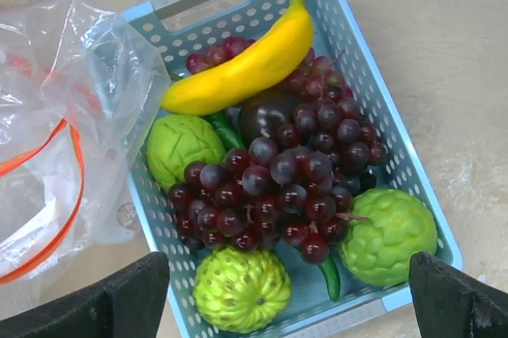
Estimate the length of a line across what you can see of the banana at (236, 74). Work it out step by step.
Actual span ≈ 13.3 cm
Edges: (184, 114), (310, 19)
Span in the image = sqrt((310 - 184)^2 + (114 - 19)^2) = 158 px
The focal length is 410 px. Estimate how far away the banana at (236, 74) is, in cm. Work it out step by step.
Distance = focal length * actual span / span in the image = 410 * 13.3 / 158 = 34.5 cm
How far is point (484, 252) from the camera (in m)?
0.369
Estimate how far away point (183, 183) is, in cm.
32.2
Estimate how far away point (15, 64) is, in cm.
26.8
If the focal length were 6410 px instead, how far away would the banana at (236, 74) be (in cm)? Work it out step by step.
Distance = focal length * actual span / span in the image = 6410 * 13.3 / 158 = 539.6 cm
